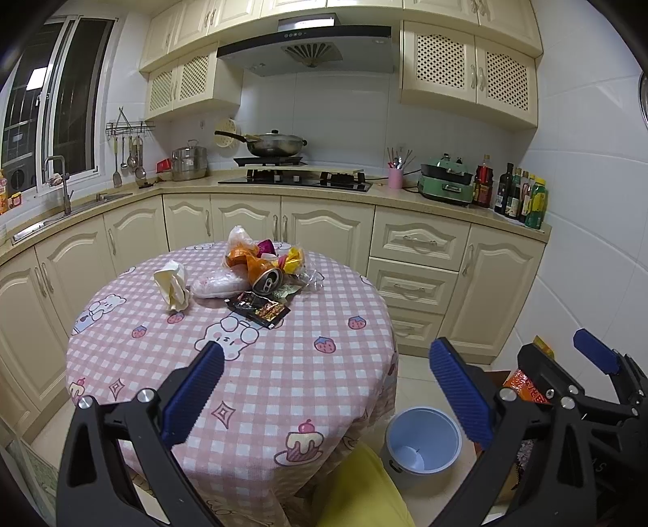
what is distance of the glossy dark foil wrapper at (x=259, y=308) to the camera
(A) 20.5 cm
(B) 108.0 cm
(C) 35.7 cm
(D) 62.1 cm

(C)

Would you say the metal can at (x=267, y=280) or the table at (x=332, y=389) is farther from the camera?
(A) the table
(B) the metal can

(B)

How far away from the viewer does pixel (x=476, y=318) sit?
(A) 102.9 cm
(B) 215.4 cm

(A)

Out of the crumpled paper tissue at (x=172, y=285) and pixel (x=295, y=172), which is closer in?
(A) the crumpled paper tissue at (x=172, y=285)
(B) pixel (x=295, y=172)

(A)

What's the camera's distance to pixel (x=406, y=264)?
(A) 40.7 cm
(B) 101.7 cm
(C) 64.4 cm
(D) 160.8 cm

(B)

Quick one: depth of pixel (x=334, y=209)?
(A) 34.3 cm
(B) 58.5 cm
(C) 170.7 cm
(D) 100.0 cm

(D)

